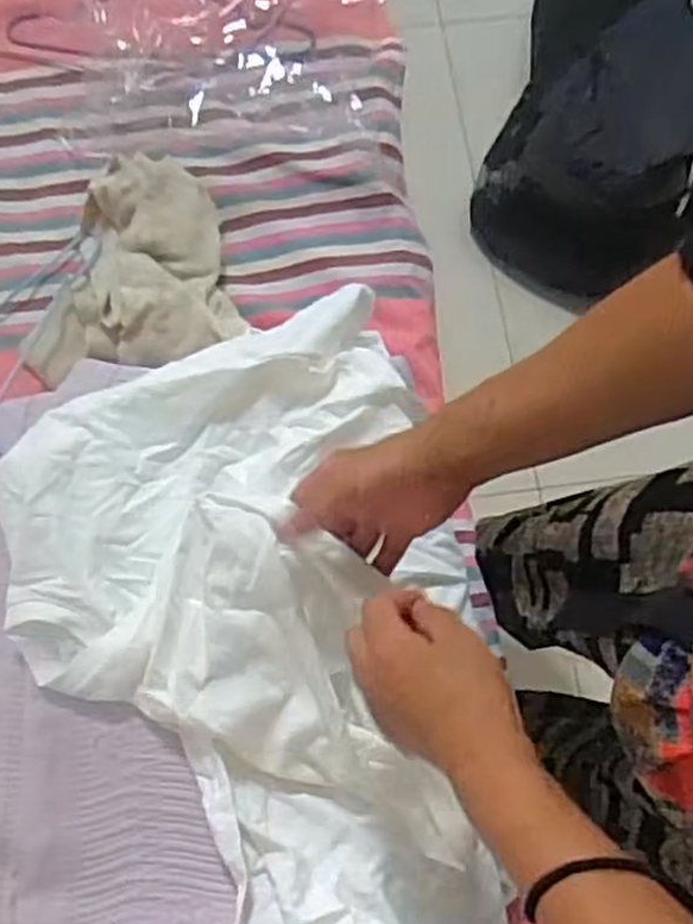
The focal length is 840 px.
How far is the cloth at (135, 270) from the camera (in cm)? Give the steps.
Endpoints: (20, 358), (232, 300)
Real size ≈ 19.5 cm
Size in the image = √((232 − 20)² + (358 − 300)²) = 220 px
Depth = focal length × real size / size in the image = 840 × 19.5 / 220 = 74.5 cm
